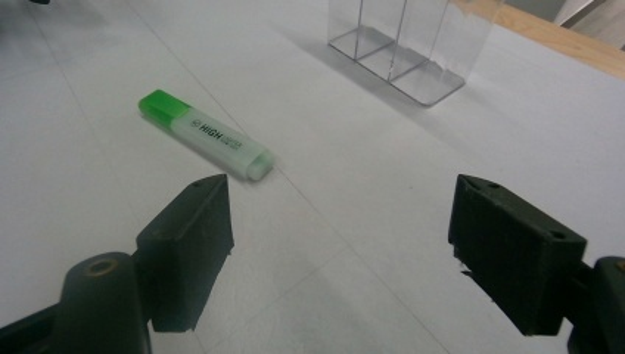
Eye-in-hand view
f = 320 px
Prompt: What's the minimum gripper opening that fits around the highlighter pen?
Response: 23 millimeters

